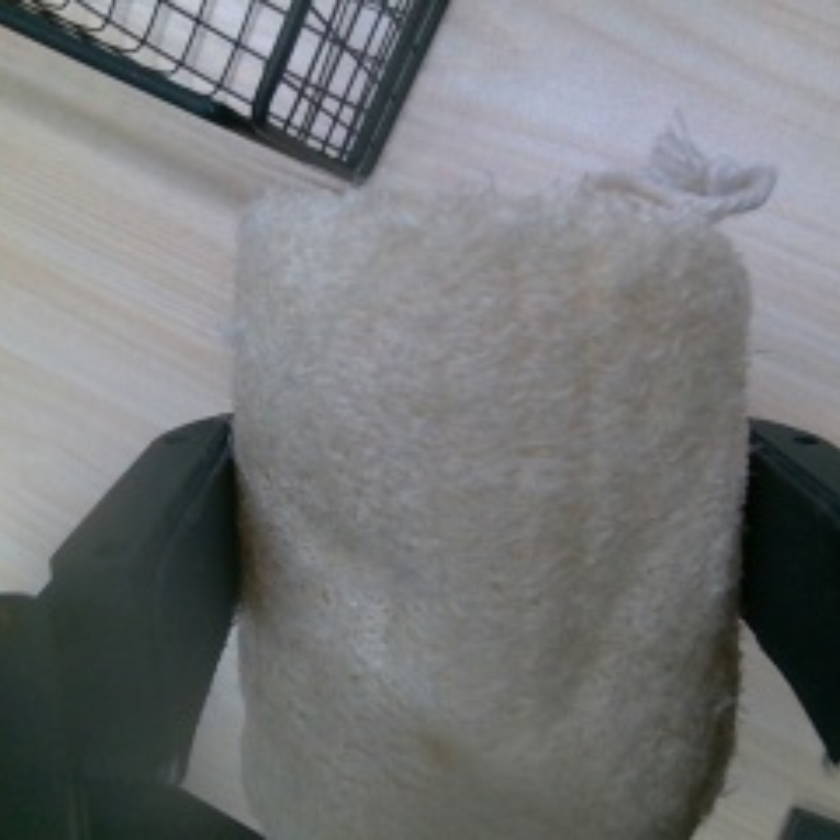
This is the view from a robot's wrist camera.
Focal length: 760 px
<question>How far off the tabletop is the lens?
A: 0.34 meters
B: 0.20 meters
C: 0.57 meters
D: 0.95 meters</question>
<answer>B</answer>
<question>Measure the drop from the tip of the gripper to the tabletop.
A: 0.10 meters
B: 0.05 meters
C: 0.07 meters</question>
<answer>A</answer>
